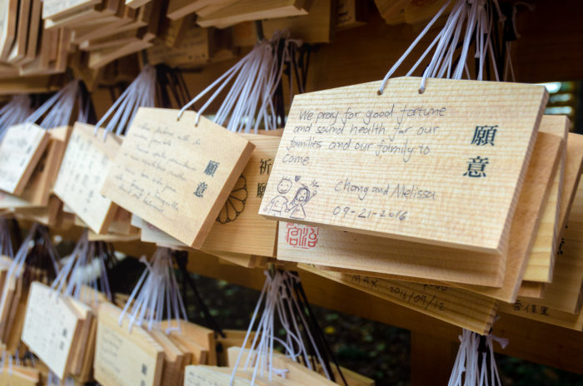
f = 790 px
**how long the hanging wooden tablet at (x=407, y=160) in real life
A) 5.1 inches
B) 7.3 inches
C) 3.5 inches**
A

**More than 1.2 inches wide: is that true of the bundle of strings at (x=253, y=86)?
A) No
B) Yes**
B

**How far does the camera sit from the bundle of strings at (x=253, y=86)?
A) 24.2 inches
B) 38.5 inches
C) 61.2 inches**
A

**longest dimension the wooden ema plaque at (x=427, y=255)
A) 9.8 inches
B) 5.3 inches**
B

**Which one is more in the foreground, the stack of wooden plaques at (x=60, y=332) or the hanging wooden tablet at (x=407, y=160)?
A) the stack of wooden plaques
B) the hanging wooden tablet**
B

